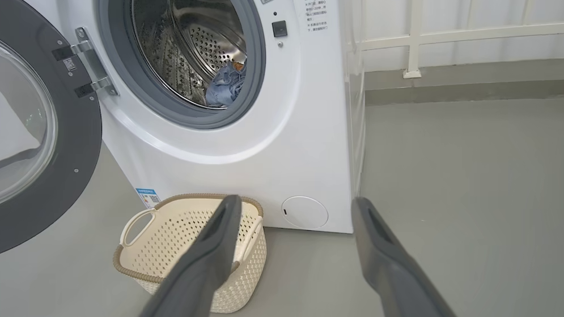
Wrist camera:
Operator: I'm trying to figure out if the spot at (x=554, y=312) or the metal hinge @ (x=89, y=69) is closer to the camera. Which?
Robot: The spot at (x=554, y=312).
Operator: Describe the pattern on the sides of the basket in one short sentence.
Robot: The sides are covered in rows of small holes.
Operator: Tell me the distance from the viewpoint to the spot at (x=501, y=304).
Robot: 16.9in.
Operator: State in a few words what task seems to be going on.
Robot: Loading or unloading laundry
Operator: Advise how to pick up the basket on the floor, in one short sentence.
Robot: Grip it by its rim or a side handle and lift it gently.
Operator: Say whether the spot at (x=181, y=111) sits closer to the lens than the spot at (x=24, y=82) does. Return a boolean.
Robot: False
